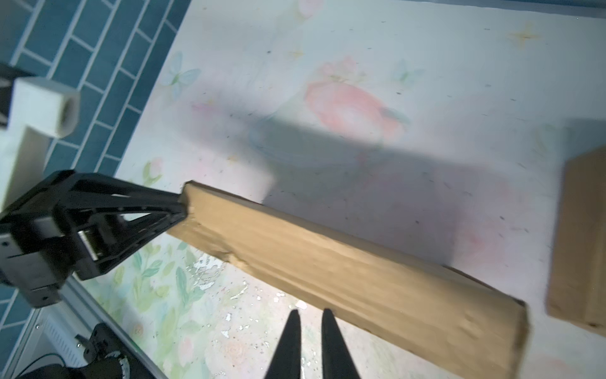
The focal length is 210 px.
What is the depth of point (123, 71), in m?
0.495
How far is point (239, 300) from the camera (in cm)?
35.5
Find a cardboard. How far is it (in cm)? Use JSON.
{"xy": [432, 311], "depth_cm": 13.5}
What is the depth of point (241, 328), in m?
0.346
